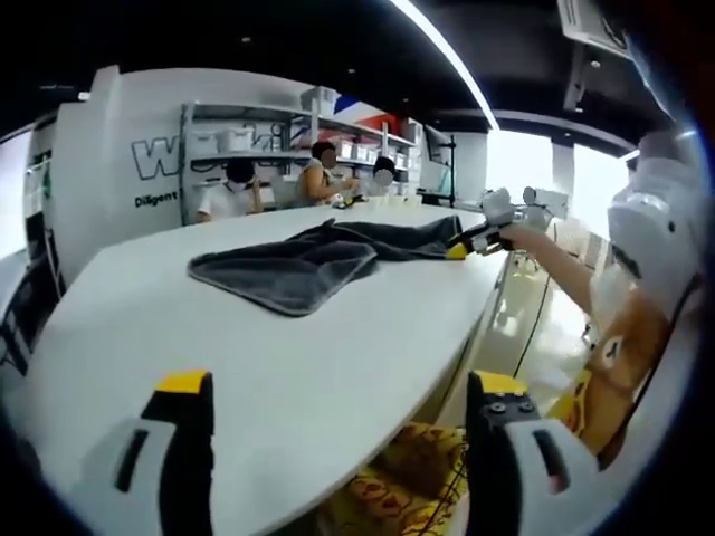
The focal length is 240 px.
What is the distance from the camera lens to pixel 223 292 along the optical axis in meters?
0.377

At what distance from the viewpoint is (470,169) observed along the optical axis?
207.82 inches

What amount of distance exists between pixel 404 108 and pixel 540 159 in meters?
3.724

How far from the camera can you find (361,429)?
0.522 feet

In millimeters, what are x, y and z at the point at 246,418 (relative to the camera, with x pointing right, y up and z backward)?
(-93, -130, -157)

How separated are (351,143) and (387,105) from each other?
1999mm

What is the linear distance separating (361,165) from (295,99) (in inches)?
64.23

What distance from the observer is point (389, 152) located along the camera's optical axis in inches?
180.65

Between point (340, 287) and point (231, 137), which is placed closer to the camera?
point (340, 287)

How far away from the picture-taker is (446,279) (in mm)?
458

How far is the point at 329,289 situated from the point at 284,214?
1085mm

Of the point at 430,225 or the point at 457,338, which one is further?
the point at 430,225

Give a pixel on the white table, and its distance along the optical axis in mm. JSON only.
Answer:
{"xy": [279, 380], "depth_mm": 206}

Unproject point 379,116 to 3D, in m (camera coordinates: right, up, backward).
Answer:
(0.573, 3.356, -4.425)

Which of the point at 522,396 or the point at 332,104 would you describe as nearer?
the point at 522,396

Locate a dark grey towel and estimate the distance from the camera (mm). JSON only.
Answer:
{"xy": [299, 266], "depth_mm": 435}

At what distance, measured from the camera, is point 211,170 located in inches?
85.54

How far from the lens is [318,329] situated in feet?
0.959

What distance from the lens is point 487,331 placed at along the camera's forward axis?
1.673m
